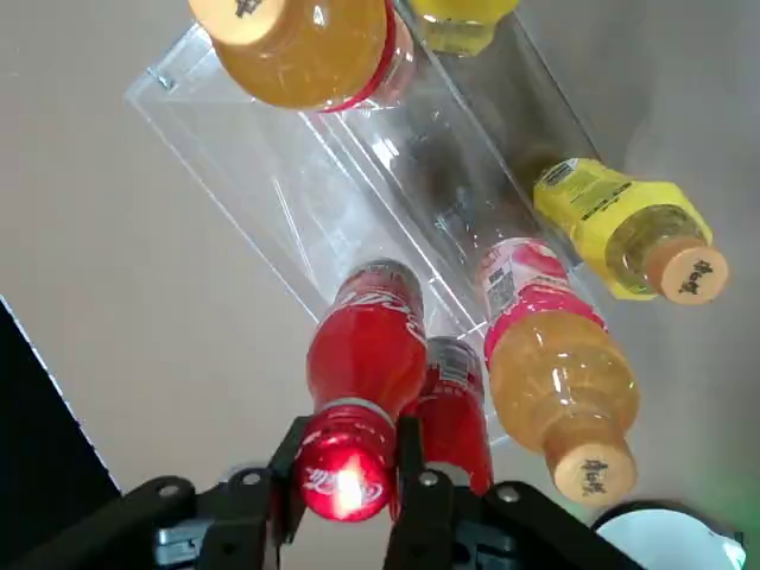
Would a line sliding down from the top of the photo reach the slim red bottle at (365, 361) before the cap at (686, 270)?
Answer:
No
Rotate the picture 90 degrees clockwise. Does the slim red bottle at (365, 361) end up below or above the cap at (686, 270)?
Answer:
Above
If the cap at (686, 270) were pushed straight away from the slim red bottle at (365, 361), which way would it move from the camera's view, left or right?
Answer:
Right
